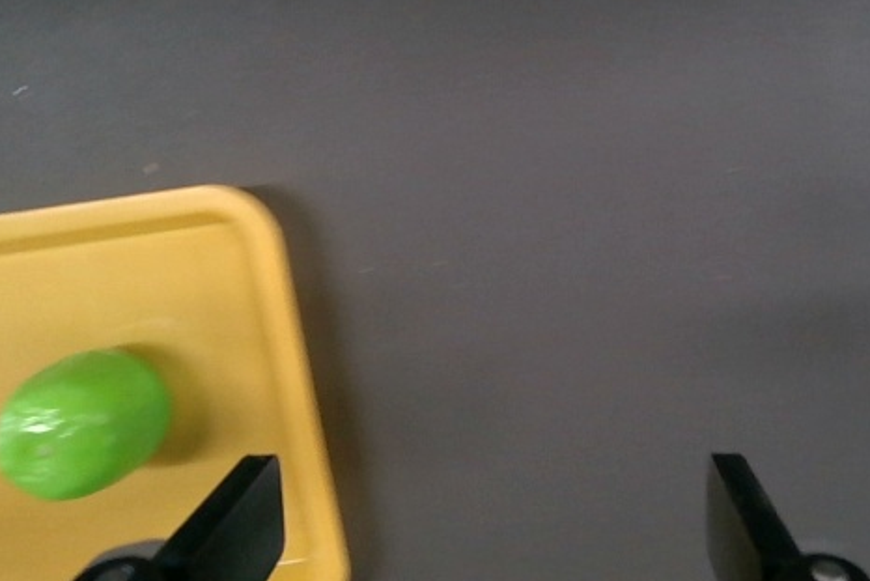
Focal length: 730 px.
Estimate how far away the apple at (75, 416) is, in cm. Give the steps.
True size ≈ 6.7 cm
Edges: (47, 369), (115, 483)
Apparent size = sqrt((115 - 47)^2 + (483 - 369)^2) = 133 px
Distance = focal length * true size / apparent size = 730 * 6.7 / 133 = 36.8 cm
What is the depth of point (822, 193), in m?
0.42
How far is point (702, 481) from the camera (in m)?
0.45
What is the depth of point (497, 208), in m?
0.42
